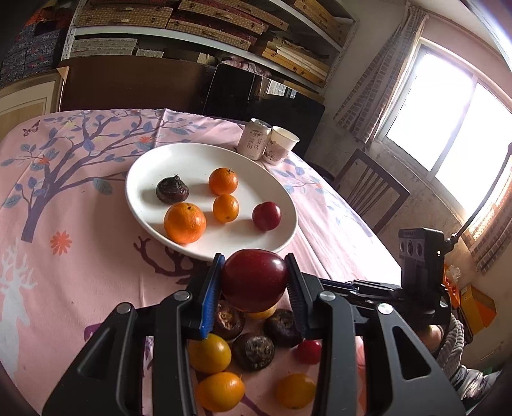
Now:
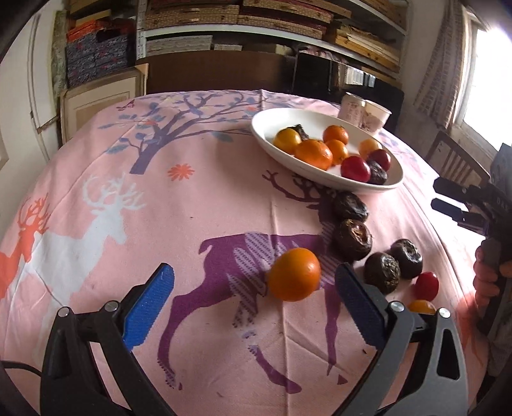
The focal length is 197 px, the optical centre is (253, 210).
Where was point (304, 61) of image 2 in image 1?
[223, 73]
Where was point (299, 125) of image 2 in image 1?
[177, 177]
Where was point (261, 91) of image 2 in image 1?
[164, 111]
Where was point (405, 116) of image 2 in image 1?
[323, 129]
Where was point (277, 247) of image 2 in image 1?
hidden
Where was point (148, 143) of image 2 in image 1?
[36, 195]
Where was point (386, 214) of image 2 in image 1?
hidden
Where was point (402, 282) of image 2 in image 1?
[280, 352]
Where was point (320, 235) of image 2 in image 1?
hidden
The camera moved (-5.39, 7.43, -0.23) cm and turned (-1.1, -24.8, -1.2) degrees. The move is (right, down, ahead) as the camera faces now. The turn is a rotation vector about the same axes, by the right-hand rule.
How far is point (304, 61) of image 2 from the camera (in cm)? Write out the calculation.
Same point in image 1: (223, 73)
Lens distortion: too large to triangulate
Depth: about 87.1 cm
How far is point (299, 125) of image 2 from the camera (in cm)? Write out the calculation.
Same point in image 1: (177, 177)
Lens distortion: too large to triangulate
Depth: about 26.5 cm
